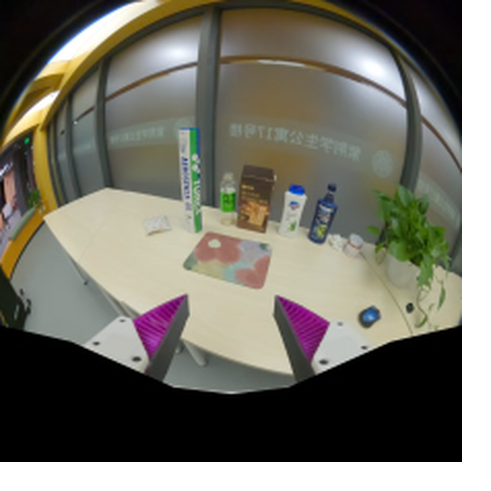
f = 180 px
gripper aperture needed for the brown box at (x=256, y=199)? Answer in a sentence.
To grasp the brown box at (x=256, y=199), the gripper must open about 10.5cm.

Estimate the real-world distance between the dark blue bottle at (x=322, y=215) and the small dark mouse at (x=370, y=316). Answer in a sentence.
The vector from the dark blue bottle at (x=322, y=215) to the small dark mouse at (x=370, y=316) has a length of 39.5cm.

